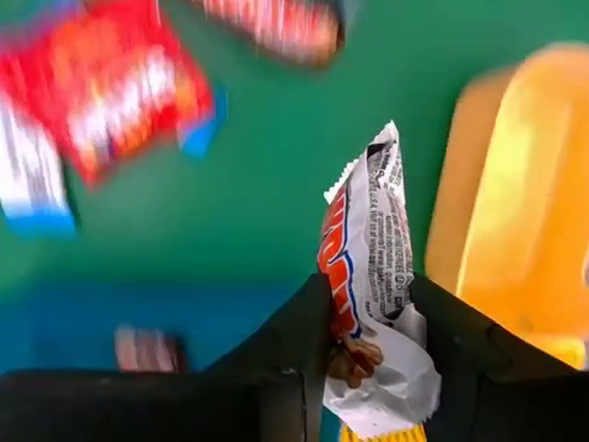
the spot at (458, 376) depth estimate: 0.06 metres
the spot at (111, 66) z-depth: 0.19 metres
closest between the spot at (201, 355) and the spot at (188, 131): the spot at (188, 131)
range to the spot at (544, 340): 0.23 metres
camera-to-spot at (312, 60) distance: 0.21 metres
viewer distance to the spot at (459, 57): 0.23 metres
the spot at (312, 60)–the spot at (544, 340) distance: 0.21 metres
